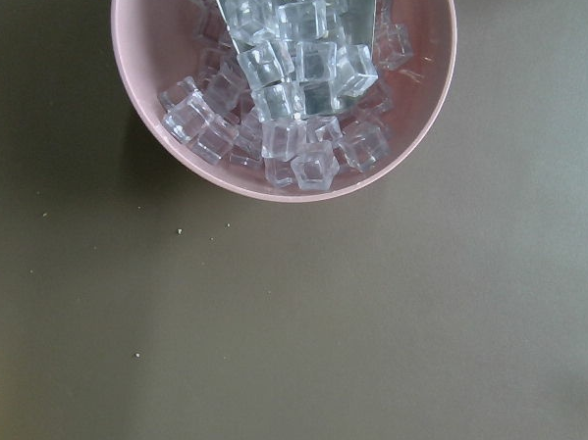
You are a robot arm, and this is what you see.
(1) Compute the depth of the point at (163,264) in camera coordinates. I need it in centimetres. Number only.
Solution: 34.7
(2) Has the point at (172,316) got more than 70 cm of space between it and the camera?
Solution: No.
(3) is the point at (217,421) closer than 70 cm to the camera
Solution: Yes.
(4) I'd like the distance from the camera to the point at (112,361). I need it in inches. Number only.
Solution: 13.5
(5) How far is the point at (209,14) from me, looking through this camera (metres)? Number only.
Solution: 0.316
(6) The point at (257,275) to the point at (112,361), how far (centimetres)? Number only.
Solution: 12.7
